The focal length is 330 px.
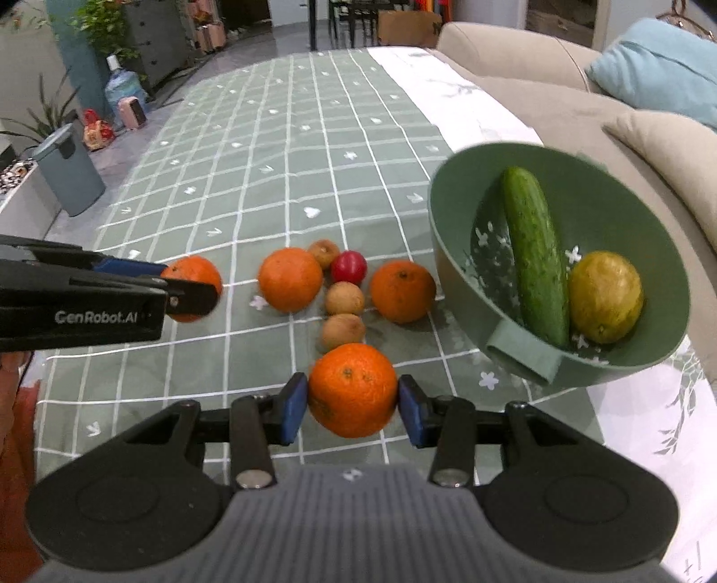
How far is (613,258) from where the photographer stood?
0.584ft

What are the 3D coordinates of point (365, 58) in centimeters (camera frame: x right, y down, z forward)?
(2.7, -58.0, 64.5)

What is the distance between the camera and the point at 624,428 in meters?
0.17

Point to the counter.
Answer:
(278, 148)

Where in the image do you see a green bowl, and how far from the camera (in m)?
(453, 215), 0.229 m

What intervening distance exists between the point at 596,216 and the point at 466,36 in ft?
2.39

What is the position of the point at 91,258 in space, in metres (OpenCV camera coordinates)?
(-0.143, -0.024, 0.140)

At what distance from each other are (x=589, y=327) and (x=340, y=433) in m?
0.18

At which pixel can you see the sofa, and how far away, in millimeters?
(537, 90), 510 millimeters

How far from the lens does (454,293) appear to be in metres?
0.17

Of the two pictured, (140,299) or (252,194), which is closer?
(140,299)

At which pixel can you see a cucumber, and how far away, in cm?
(533,255), 20.3 cm

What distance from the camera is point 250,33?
11.378ft

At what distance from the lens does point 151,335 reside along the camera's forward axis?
0.328 ft

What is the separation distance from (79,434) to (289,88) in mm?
625

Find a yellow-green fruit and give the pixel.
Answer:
[604, 295]

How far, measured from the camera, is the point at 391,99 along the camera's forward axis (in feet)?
1.52

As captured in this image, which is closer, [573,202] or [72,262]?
[72,262]

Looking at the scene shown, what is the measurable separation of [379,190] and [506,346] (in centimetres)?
23.3

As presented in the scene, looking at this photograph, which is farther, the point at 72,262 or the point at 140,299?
the point at 72,262

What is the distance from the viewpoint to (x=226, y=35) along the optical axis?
302.3cm

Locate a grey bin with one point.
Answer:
[72,175]

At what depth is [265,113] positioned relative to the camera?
0.47 metres
